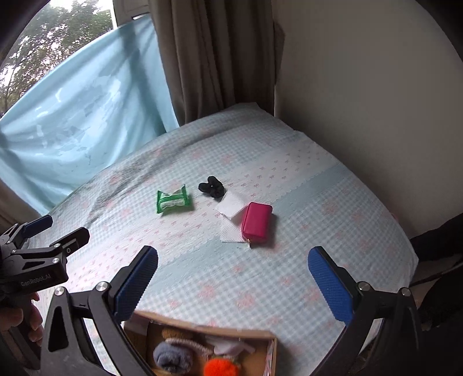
In this image, is the pink pouch narrower than 10 centimetres?
Yep.
What length does the pink pouch have?
10.4 centimetres.
What's the distance from my viewpoint to the pink pouch?
44.2 centimetres.
